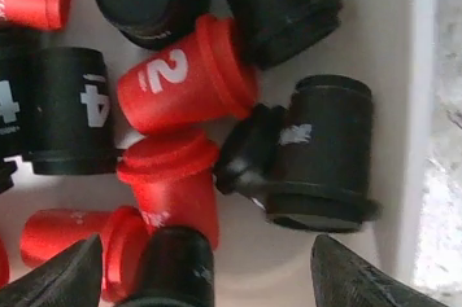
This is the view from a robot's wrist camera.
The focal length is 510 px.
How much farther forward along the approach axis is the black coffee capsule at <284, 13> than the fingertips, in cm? Around 5.7 cm
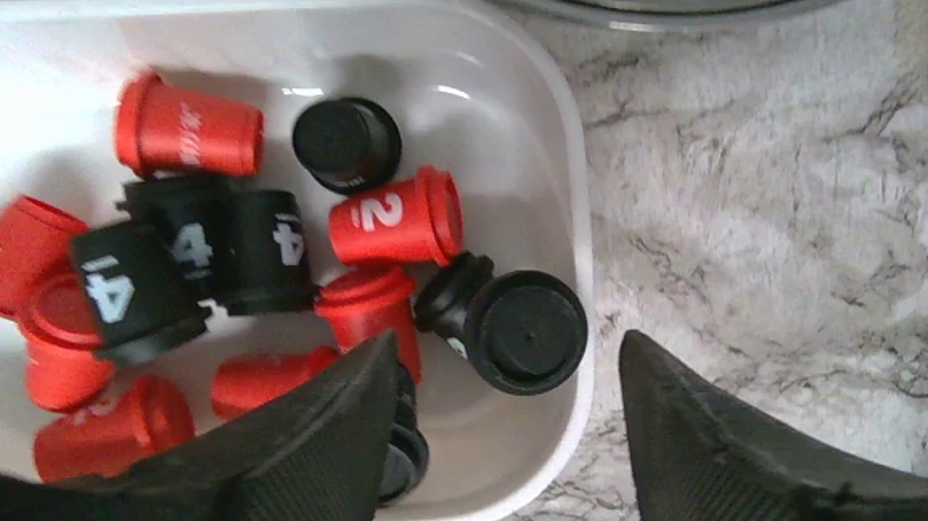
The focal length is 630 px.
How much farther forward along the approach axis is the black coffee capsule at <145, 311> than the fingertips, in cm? Around 3.2 cm
